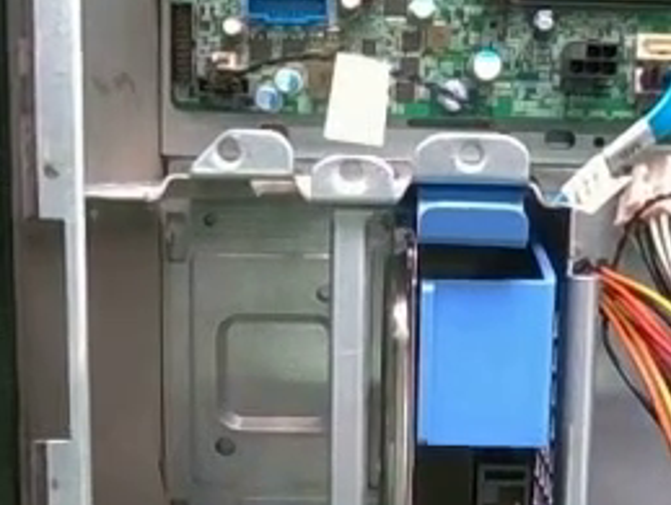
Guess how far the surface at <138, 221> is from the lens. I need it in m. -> 0.292 m
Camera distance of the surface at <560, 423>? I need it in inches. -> 6.7 in
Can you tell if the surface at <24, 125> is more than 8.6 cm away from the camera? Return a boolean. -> True
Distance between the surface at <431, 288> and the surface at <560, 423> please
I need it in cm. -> 3.5 cm
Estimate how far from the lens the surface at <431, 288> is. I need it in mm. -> 158 mm
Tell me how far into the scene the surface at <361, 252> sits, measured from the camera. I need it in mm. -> 165 mm
